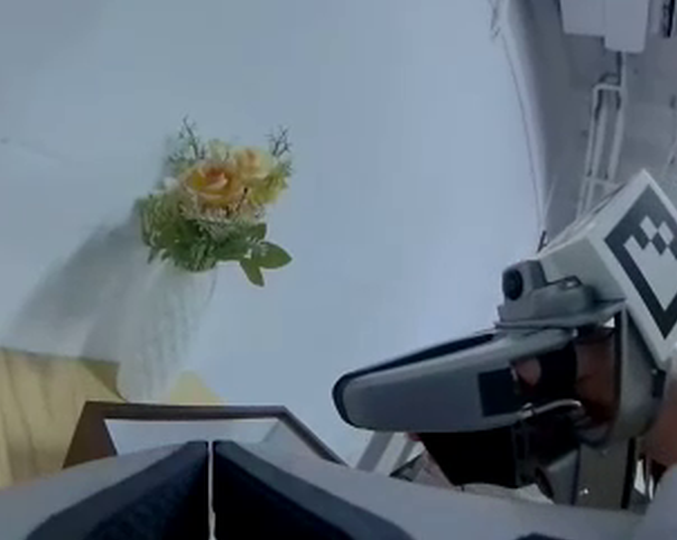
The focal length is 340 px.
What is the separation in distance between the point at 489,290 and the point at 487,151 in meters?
0.912

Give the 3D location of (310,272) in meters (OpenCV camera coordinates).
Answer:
(-0.050, 0.004, 0.635)

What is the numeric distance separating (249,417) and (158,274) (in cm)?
17.2

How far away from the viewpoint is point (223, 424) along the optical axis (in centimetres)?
24.7

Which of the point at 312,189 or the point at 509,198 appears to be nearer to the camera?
the point at 312,189

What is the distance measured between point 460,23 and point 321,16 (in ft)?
2.199

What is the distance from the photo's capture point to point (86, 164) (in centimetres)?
27.8

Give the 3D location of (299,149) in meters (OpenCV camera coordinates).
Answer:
(-0.054, -0.191, 0.525)

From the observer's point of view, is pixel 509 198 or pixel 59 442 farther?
pixel 509 198

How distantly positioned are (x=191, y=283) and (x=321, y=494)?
0.284 meters

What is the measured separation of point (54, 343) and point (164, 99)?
1.064 ft

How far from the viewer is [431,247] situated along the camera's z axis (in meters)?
1.081

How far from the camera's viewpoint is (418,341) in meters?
1.264

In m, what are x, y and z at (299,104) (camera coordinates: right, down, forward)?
(-0.048, -0.255, 0.500)

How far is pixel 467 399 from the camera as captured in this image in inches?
5.79

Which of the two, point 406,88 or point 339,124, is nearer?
point 339,124

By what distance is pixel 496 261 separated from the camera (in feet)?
6.356

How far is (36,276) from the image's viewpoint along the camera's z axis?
26.1 centimetres

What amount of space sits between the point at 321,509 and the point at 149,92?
0.407 meters

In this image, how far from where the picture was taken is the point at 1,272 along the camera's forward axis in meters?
0.228

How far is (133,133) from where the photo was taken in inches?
12.24

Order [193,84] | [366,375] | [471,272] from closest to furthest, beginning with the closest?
1. [366,375]
2. [193,84]
3. [471,272]

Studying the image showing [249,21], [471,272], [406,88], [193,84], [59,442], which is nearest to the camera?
[59,442]
